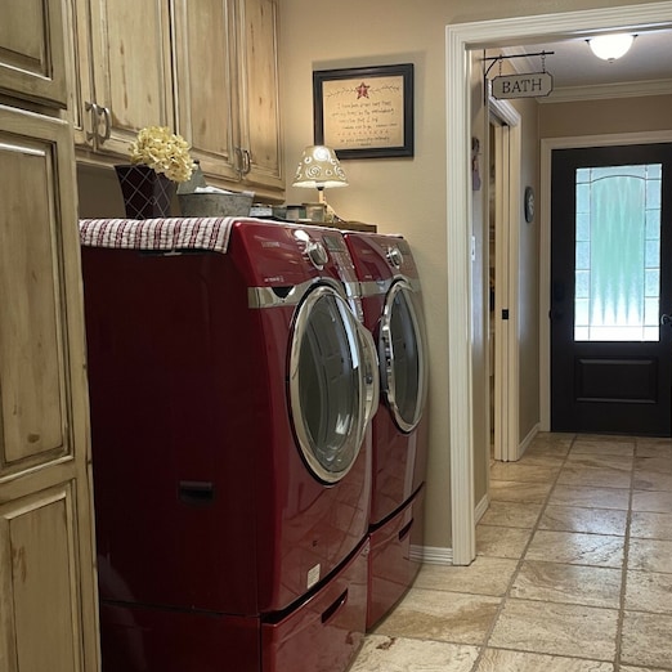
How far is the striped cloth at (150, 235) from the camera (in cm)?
186.4
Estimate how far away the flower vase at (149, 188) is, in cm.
215.8
